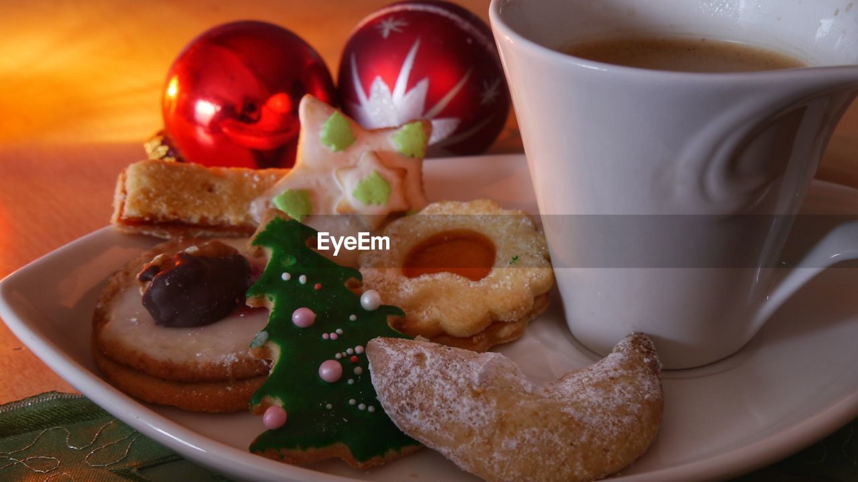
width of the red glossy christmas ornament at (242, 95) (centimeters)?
Maybe 5.6 cm.
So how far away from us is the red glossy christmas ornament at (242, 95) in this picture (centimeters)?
Around 38.2 cm.
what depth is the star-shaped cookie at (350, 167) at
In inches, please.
Maybe 13.3 in.
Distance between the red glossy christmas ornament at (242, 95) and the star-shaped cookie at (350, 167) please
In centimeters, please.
The distance is about 6.5 cm.
